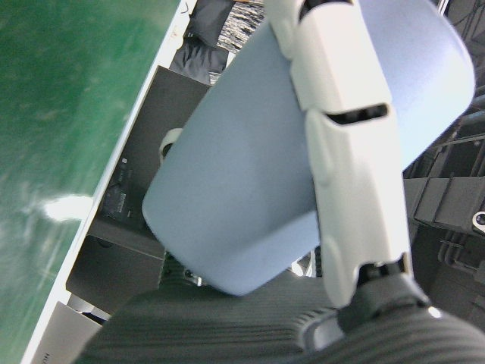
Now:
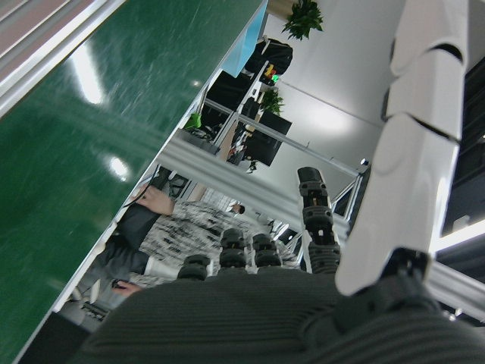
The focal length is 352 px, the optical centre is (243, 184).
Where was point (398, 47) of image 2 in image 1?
moved
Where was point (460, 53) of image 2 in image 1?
moved
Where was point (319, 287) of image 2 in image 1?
on the gripper
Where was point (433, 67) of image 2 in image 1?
moved
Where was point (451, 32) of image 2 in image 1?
moved
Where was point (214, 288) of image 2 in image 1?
on the gripper
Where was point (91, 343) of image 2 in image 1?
on the gripper
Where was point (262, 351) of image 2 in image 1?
on the gripper
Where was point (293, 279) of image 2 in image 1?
on the gripper
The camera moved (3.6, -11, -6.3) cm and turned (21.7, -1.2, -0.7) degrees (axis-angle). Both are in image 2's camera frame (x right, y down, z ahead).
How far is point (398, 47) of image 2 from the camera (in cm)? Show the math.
Match in image 1: it moved, so can't triangulate
Depth: about 9.4 cm
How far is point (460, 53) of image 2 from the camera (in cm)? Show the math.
Match in image 1: it moved, so can't triangulate
Depth: about 8.2 cm
